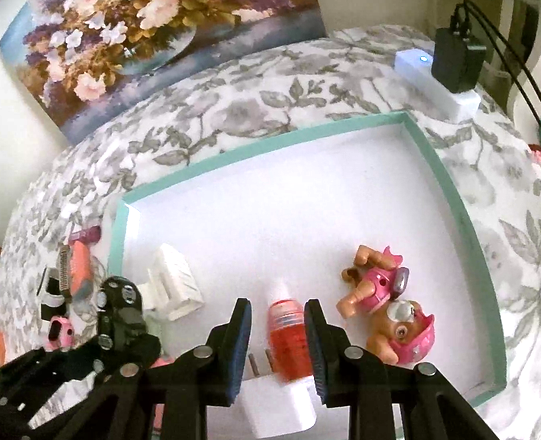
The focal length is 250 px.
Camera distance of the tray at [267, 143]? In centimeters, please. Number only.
20.5
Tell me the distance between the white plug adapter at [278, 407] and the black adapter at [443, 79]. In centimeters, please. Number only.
32.5
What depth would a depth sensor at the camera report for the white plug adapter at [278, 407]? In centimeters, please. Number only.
11.4
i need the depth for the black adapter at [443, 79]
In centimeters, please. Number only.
18.3
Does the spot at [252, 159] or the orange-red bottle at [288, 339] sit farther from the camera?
spot at [252, 159]
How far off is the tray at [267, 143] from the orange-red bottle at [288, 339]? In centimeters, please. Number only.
15.5
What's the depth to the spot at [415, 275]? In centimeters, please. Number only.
15.0
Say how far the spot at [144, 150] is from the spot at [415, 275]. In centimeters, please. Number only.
34.6
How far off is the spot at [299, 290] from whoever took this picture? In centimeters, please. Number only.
17.0
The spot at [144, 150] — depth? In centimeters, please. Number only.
30.4
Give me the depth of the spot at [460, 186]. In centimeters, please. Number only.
16.9
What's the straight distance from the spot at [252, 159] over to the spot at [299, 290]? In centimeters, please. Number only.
12.0
